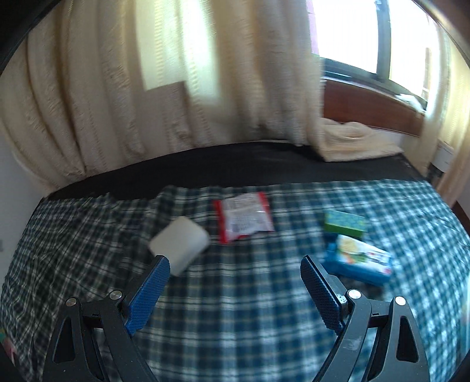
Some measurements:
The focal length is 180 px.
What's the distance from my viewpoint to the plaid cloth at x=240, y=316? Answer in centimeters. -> That's 15.6 cm.
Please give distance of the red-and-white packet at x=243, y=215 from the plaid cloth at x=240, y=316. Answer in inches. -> That's roughly 4.5 in.
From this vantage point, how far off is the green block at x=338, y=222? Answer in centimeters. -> Somewhere near 21.2 cm.
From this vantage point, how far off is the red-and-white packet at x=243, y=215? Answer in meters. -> Close to 0.216 m.
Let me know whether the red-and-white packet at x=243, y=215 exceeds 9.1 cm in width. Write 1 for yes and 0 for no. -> 0
